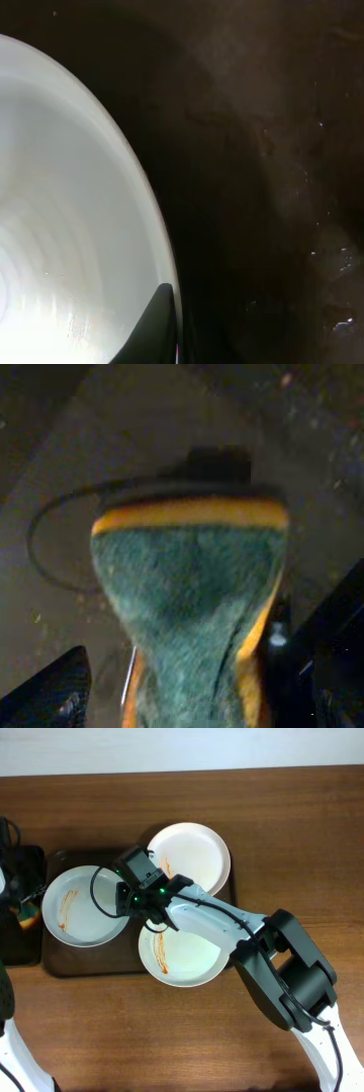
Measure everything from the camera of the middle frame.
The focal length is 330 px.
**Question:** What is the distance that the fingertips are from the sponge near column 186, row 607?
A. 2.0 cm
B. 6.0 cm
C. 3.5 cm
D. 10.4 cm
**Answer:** A.

